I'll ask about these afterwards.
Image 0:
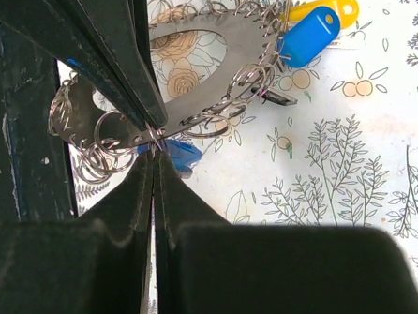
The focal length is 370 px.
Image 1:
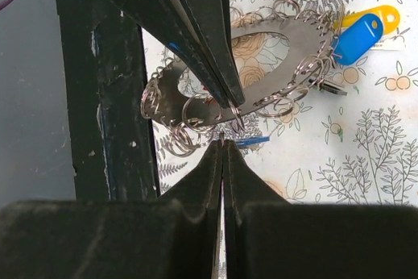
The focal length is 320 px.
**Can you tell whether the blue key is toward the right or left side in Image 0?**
Right.

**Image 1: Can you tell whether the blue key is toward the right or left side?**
Right.

